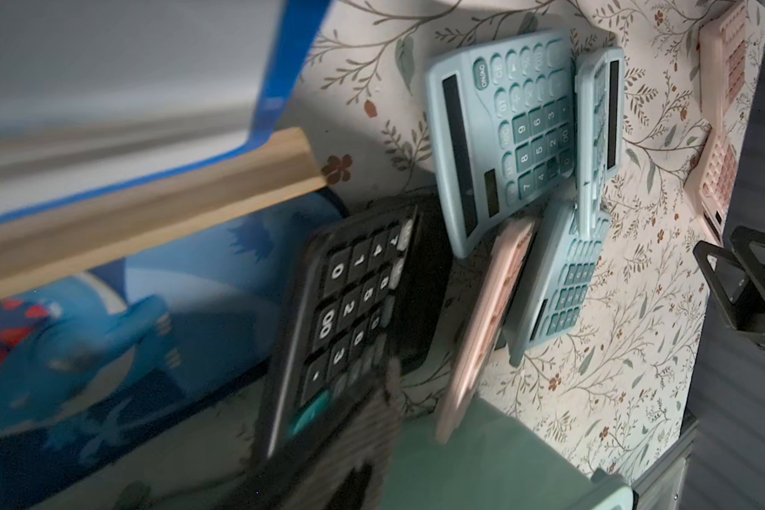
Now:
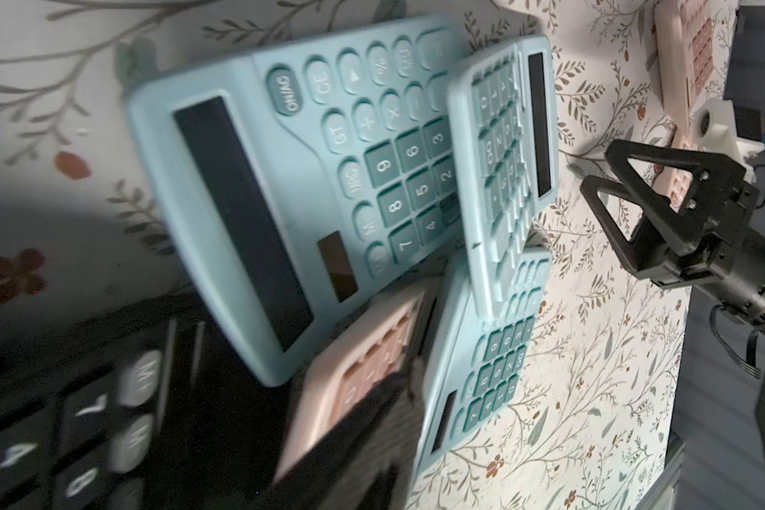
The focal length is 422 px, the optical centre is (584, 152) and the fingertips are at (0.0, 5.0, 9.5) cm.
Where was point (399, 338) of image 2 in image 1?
[522, 251]
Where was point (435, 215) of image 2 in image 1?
[543, 169]
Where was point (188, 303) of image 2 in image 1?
[423, 198]
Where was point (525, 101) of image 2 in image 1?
[606, 96]
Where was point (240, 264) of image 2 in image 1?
[457, 178]
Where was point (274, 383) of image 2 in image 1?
[461, 256]
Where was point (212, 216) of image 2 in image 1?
[450, 145]
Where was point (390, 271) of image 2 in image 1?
[516, 203]
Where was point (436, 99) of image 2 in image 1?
[552, 88]
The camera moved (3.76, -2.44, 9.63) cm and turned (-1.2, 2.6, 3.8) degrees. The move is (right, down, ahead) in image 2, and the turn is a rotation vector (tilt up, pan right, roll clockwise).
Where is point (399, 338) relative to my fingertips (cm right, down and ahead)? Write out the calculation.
Same point in image 1: (522, 251)
Lens distortion: small
With the camera's turn undone = (522, 251) rotated by (1.2, -2.6, -3.8) degrees = (509, 247)
Disparity in x = 509 - 399 = 110 px
Pixels from centre = 509 - 584 = -75 px
Depth = (focal length * move right - pixels from centre * move ahead) / disparity = (422 * 3.76 - (-75) * 9.63) / 110 = (1586.72 - (-722.25)) / 110 = 2308.97 / 110 = 21.0 cm
Right of the camera ~ -9.2 cm
Down from the camera ~ 8.6 cm
From the fingertips = (right, down, depth) - fingertips = (-9.2, 8.6, 21.0) - (0.0, 5.0, 9.5) = (-9.2, 3.6, 11.5) cm
Is that point where the fingertips would close? no
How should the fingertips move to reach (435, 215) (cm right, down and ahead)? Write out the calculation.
Same point in image 1: (543, 169)
Lens distortion: small
With the camera's turn undone = (543, 169) rotated by (1.2, -2.6, -3.8) degrees = (525, 164)
Disparity in x = 525 - 435 = 90 px
Pixels from centre = 525 - 584 = -59 px
Depth = (focal length * move right - pixels from centre * move ahead) / disparity = (422 * 3.76 - (-59) * 9.63) / 90 = (1586.72 - (-568.17)) / 90 = 2154.89 / 90 = 23.9 cm
Right of the camera ~ -8.5 cm
Down from the camera ~ 3.3 cm
From the fingertips = (right, down, depth) - fingertips = (-8.5, 3.3, 23.9) - (0.0, 5.0, 9.5) = (-8.5, -1.7, 14.4) cm
Is that point where the fingertips would close? no
